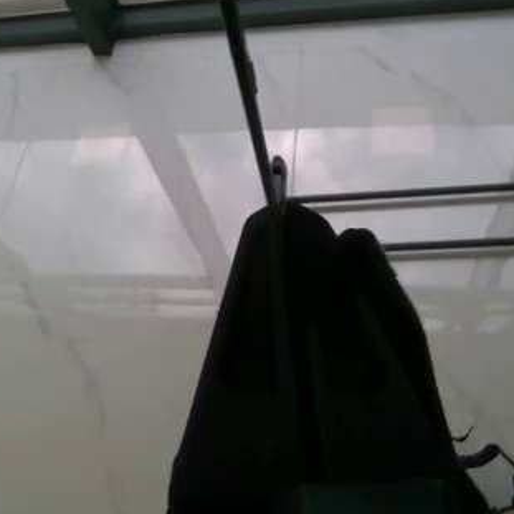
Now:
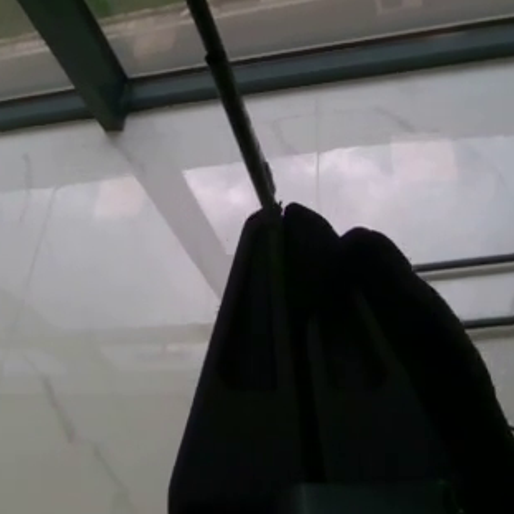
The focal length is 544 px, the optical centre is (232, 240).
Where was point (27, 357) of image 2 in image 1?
[6, 260]
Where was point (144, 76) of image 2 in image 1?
[136, 4]
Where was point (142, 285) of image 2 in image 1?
[123, 198]
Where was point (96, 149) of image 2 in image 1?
[84, 73]
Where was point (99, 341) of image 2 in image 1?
[78, 248]
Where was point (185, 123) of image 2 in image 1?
[174, 52]
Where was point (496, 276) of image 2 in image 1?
[456, 206]
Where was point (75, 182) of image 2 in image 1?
[61, 102]
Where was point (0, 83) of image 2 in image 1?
out of view
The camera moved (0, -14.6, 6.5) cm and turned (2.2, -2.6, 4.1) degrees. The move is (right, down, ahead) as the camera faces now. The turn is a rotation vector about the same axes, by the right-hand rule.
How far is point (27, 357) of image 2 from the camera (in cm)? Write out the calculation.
Same point in image 1: (6, 260)
Lens distortion: small
With the camera's turn undone = (6, 260) rotated by (-2.2, 2.6, -4.1) degrees = (37, 295)
Shift in y = 295 - 357 = -62 px
Pixels from centre = 295 - 240 = 55 px
Depth = (focal length * move down - pixels from centre * move ahead) / shift = (544 * (-14.6) - 55 * 6.5) / (-62) = (-7942.4 - 357.5) / (-62) = -8299.9 / (-62) = 133.9 cm
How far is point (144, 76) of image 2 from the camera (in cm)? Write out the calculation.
Same point in image 1: (136, 4)
Lens distortion: small
With the camera's turn undone = (136, 4) rotated by (-2.2, 2.6, -4.1) degrees = (147, 36)
Shift in y = 36 - 76 = -40 px
Pixels from centre = 36 - 240 = -204 px
Depth = (focal length * move down - pixels from centre * move ahead) / shift = (544 * (-14.6) - (-204) * 6.5) / (-40) = (-7942.4 - (-1326)) / (-40) = -6616.4 / (-40) = 165.4 cm
